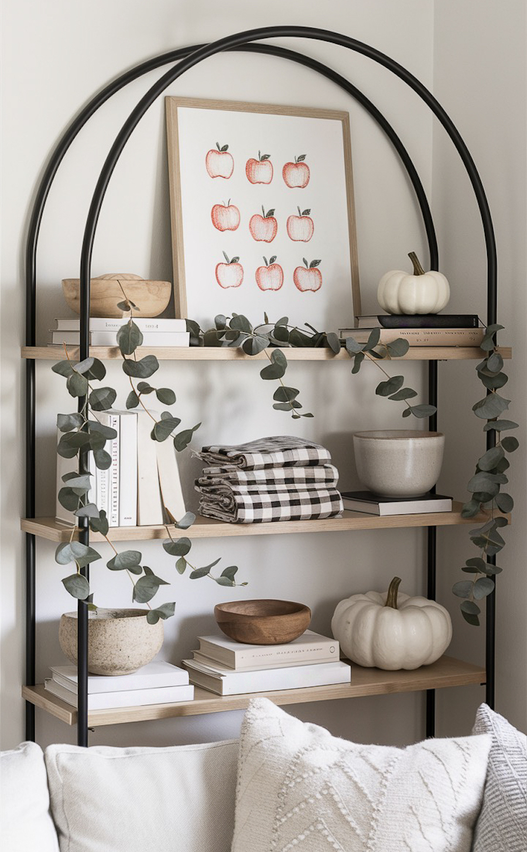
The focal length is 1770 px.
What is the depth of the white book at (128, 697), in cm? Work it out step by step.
Edge pixels: (46, 690), (194, 697)
Physical span ≈ 26.5 cm
Apparent span = √((194 − 46)² + (697 − 690)²) = 148 px
Depth = focal length × physical span / apparent span = 1770 × 26.5 / 148 = 316.9 cm
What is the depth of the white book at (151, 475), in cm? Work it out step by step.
Edge pixels: (147, 412), (147, 526)
Physical span ≈ 20.5 cm
Apparent span = 526 − 412 = 114 px
Depth = focal length × physical span / apparent span = 1770 × 20.5 / 114 = 318.3 cm
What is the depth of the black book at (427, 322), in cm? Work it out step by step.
Edge pixels: (357, 321), (480, 321)
Physical span ≈ 23.5 cm
Apparent span = 480 − 357 = 123 px
Depth = focal length × physical span / apparent span = 1770 × 23.5 / 123 = 338.2 cm
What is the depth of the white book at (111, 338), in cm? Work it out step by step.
Edge pixels: (51, 338), (189, 339)
Physical span ≈ 24.7 cm
Apparent span = √((189 − 51)² + (339 − 338)²) = 138 px
Depth = focal length × physical span / apparent span = 1770 × 24.7 / 138 = 316.8 cm
